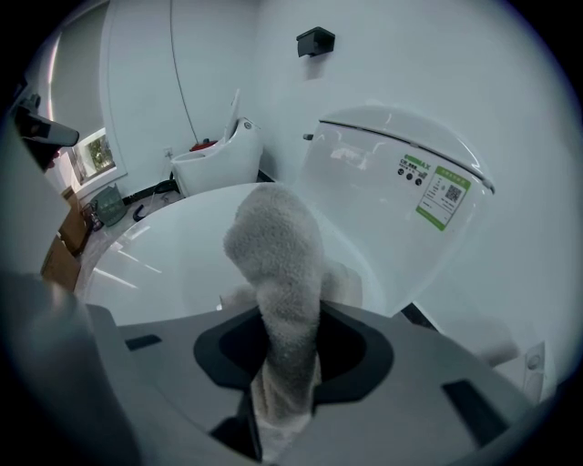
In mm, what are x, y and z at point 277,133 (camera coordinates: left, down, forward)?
(126, -768, 916)

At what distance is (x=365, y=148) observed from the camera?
20.8 centimetres

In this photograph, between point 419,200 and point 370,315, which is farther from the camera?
point 419,200

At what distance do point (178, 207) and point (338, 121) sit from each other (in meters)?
0.387

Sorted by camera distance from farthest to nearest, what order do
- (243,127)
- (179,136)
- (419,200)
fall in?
(179,136) > (243,127) > (419,200)

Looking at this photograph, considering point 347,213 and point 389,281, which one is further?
point 347,213

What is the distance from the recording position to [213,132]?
1.128 meters

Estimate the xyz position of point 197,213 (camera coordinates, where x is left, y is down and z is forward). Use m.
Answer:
(0.193, -0.040, 0.241)

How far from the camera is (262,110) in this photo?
95.2 cm

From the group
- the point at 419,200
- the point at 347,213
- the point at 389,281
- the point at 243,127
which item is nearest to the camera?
the point at 419,200

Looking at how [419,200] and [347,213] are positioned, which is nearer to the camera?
[419,200]

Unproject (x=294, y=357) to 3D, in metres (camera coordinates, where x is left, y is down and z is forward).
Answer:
(-0.001, 0.085, 0.075)

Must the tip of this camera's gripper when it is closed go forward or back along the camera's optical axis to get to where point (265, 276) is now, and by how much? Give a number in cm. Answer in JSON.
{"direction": "back", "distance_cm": 2.1}

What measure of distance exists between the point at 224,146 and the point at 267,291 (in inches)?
35.89

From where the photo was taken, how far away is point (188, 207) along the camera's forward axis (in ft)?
0.808

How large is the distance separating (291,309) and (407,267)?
20.1 centimetres

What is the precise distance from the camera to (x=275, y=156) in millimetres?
1046

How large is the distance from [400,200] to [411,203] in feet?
0.058

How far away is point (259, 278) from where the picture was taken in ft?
0.286

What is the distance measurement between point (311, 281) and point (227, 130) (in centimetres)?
94.8

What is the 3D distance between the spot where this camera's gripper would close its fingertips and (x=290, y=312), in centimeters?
2.8

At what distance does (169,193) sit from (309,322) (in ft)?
5.734

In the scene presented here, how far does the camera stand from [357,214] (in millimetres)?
245

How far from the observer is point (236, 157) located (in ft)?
2.495

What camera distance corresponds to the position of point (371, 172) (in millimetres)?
210

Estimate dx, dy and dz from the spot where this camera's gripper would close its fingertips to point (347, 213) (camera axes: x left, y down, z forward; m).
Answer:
(-0.115, -0.093, 0.157)

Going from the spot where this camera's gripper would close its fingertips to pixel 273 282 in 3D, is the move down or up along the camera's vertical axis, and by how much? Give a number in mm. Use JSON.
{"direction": "up", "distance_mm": 22}
